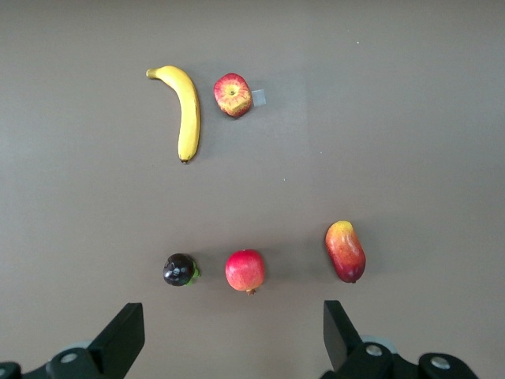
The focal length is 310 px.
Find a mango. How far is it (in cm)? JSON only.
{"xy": [345, 252], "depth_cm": 57.0}
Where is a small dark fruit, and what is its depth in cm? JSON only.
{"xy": [180, 269], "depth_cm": 58.0}
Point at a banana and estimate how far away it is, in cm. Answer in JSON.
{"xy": [186, 110], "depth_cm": 57.2}
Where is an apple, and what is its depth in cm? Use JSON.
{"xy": [233, 95], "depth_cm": 53.6}
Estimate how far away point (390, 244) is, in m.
0.618
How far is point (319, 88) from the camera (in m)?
0.591
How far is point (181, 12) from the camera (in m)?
0.583
